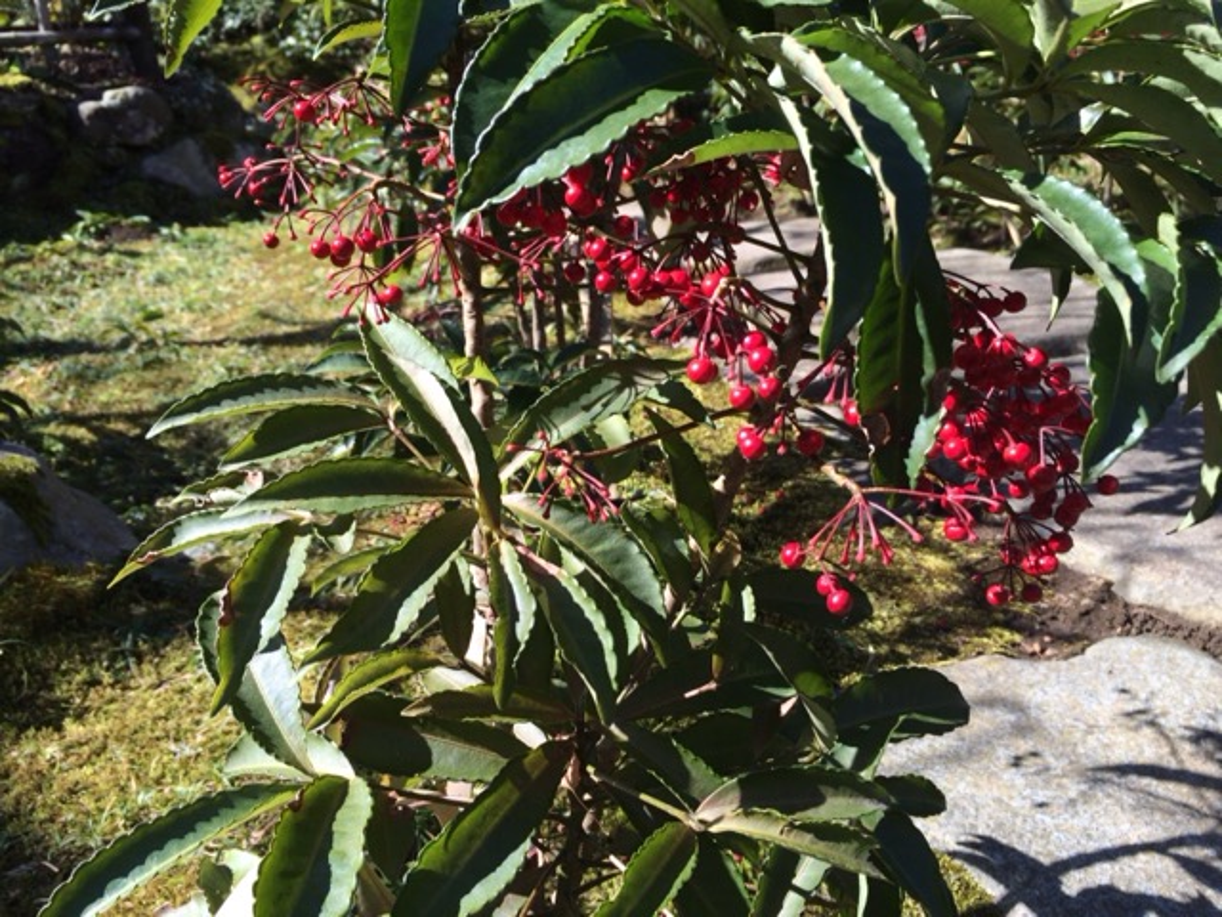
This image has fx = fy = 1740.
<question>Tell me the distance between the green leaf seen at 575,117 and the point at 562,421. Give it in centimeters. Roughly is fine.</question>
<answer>14 centimeters or so.</answer>
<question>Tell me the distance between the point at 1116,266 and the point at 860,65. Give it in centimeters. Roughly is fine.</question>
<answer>13 centimeters or so.</answer>
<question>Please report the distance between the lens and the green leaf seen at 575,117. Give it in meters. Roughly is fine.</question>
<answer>0.69 meters, roughly.</answer>
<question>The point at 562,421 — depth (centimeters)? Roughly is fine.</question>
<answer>Somewhere near 77 centimeters.</answer>
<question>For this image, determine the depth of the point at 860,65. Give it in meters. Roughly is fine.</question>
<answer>Maybe 0.68 meters.</answer>
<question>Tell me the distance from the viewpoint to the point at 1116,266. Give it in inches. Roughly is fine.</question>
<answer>That's 27 inches.</answer>
